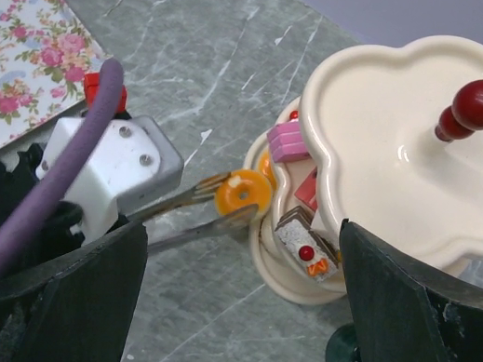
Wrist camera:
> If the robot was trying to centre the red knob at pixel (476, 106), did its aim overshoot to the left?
yes
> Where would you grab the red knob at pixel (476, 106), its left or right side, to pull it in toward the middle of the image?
left
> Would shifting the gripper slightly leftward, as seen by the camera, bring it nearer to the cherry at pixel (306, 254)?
no
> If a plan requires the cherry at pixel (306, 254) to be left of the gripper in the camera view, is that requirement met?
no
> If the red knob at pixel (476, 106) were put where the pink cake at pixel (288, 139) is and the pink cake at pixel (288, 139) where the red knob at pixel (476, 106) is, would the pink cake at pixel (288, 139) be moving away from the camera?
no
